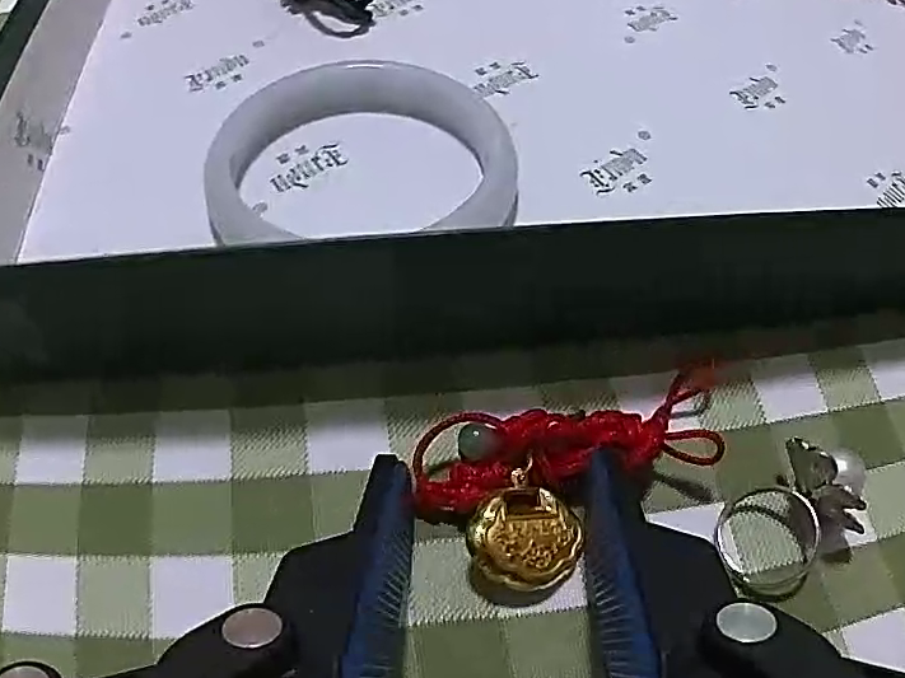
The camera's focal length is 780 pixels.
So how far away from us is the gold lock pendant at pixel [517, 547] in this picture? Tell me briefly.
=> Looks like 12.0 centimetres.
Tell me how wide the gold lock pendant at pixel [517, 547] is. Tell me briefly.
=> roughly 1.9 centimetres
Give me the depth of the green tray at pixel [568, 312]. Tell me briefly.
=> Close to 14.0 centimetres.
